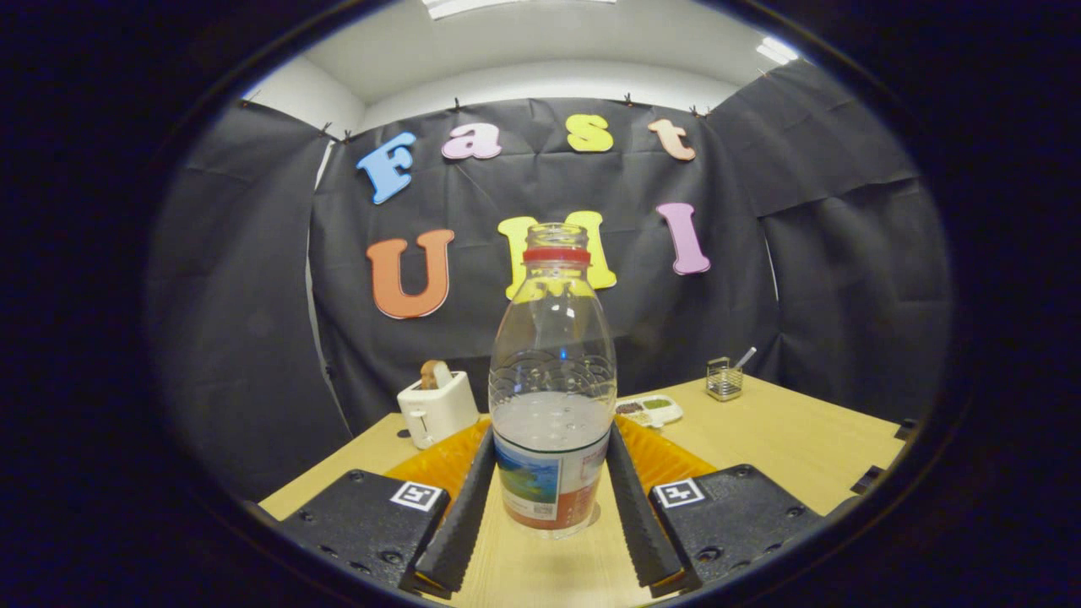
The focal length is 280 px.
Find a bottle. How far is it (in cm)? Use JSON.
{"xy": [553, 353], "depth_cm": 10.2}
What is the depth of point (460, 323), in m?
0.77
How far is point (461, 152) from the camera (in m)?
0.84
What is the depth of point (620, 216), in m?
0.86
